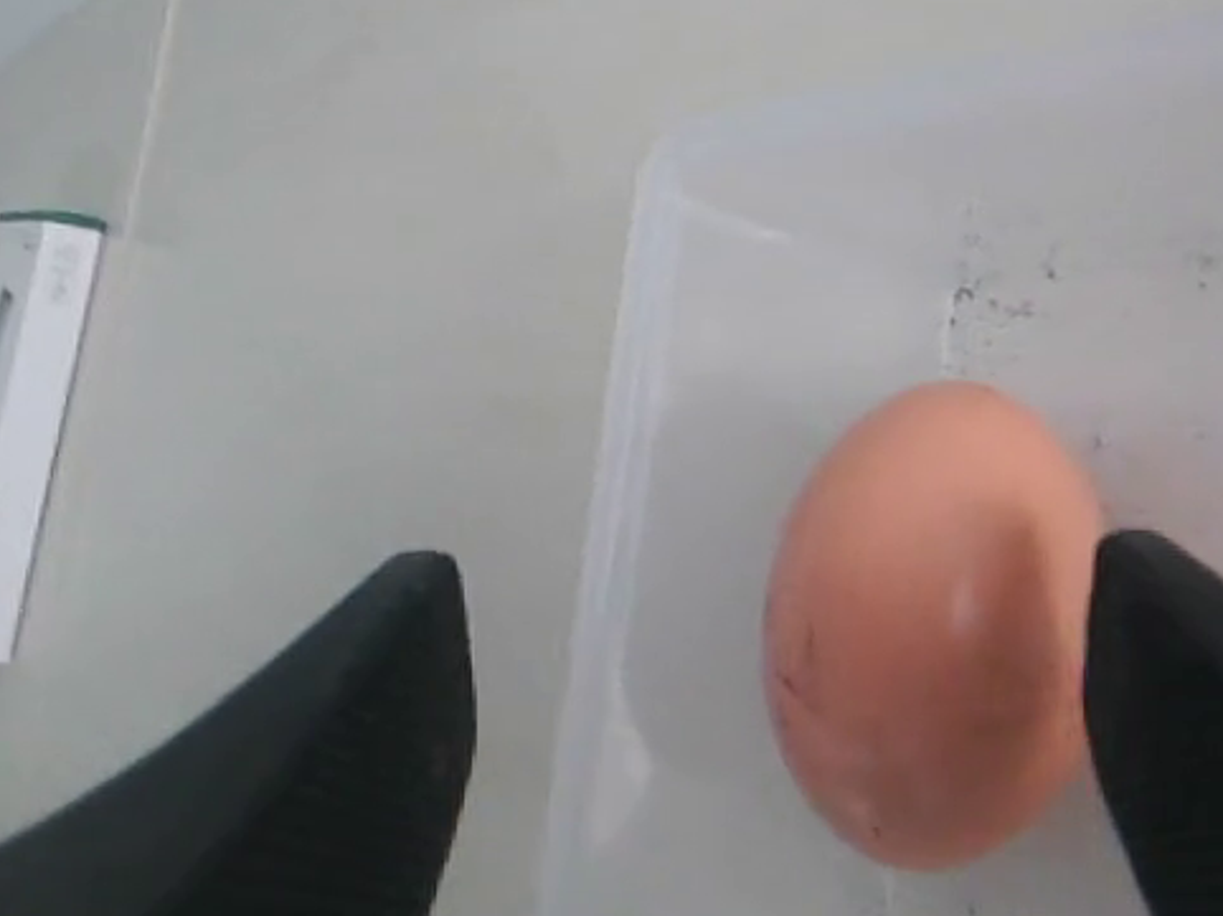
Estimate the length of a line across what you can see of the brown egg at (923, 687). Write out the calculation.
Real size ~ 5.5 cm
Endpoints: (911, 865), (946, 385)
Apparent size = sqrt((946 - 911)**2 + (865 - 385)**2) = 481 px
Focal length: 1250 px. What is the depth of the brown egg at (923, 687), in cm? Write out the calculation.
Distance = focal length * real size / apparent size = 1250 * 5.5 / 481 = 14.3 cm
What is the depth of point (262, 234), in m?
0.424
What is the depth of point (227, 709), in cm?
8.8
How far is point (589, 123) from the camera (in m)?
0.295
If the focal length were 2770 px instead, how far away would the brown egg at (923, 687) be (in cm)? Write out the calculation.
Distance = focal length * real size / apparent size = 2770 * 5.5 / 481 = 31.7 cm
